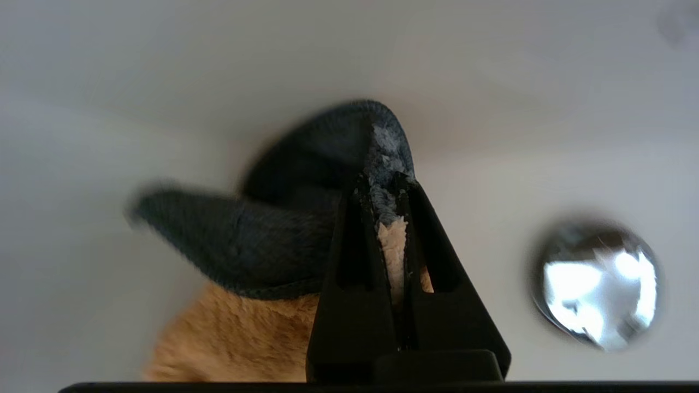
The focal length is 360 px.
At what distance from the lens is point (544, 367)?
0.195 metres

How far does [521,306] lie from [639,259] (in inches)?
2.94

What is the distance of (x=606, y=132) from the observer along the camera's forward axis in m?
0.191

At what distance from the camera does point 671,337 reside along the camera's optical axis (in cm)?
19.8

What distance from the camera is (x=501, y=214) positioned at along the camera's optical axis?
0.199 m

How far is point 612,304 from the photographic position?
199 millimetres

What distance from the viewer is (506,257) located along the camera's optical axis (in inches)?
7.79

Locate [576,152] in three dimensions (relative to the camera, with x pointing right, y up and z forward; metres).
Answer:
(0.127, 0.028, 0.198)

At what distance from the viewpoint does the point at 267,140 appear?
178 mm

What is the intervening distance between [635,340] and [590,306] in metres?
0.033

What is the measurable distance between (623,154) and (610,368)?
12.1cm

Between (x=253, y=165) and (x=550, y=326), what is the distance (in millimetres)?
186

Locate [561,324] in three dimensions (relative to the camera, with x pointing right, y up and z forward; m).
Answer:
(0.118, -0.069, 0.197)

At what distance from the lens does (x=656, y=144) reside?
197 mm

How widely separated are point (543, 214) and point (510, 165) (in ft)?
0.114

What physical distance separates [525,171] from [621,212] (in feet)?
0.205

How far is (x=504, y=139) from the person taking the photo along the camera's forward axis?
7.47 inches

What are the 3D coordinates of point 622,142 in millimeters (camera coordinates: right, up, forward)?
(151, 33, 195)
